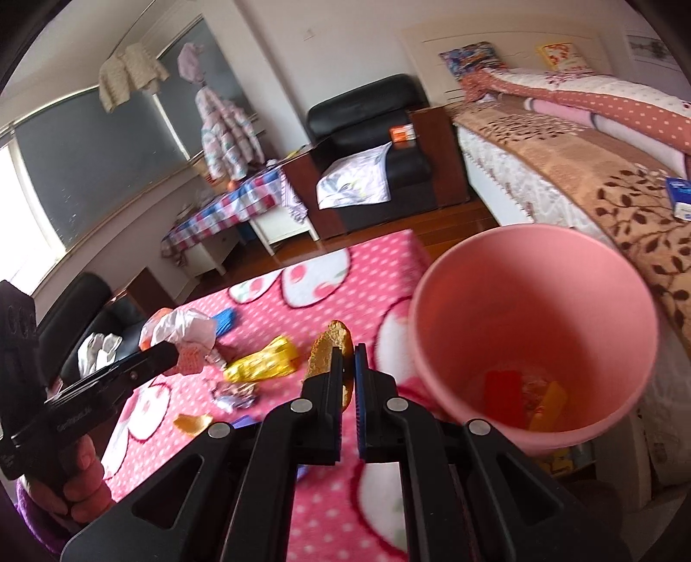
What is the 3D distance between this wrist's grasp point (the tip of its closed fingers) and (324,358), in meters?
0.015

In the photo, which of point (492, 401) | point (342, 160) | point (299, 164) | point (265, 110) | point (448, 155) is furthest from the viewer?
point (265, 110)

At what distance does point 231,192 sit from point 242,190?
156 mm

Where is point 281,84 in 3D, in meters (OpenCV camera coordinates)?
(-0.484, -1.481, 1.513)

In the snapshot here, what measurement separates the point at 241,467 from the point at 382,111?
1864 millimetres

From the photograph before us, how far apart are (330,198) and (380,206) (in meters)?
0.273

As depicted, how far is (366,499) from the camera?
0.140 metres

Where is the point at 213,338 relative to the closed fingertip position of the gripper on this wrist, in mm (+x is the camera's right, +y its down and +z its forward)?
(-96, 2, 42)

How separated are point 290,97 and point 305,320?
6.454 ft

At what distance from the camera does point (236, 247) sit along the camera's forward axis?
7.550ft

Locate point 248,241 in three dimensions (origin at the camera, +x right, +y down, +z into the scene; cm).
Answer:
(-90.4, -40.0, 230.0)

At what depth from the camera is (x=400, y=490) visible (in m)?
0.134

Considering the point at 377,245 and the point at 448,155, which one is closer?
the point at 377,245

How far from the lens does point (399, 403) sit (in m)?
0.078

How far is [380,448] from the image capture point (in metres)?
0.065

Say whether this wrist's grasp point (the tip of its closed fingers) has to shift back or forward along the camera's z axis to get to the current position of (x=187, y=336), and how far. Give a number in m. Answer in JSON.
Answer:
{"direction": "forward", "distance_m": 0.028}

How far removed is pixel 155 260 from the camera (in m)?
1.741

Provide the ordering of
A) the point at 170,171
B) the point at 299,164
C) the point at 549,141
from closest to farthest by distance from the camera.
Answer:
1. the point at 549,141
2. the point at 299,164
3. the point at 170,171

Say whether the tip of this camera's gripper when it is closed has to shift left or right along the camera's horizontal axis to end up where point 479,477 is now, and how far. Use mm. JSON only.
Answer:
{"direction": "right", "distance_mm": 33}

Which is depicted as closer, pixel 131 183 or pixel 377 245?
pixel 377 245

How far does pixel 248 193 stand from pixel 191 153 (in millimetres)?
1375

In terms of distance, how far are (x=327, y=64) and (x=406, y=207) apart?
1.282 metres

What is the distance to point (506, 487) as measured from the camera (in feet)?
0.134

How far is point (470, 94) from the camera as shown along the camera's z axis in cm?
113.2

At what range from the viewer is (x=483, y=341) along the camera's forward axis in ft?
1.032

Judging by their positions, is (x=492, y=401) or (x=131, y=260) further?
(x=131, y=260)

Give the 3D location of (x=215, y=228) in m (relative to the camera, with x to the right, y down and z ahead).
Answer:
(-0.921, -0.392, 1.683)
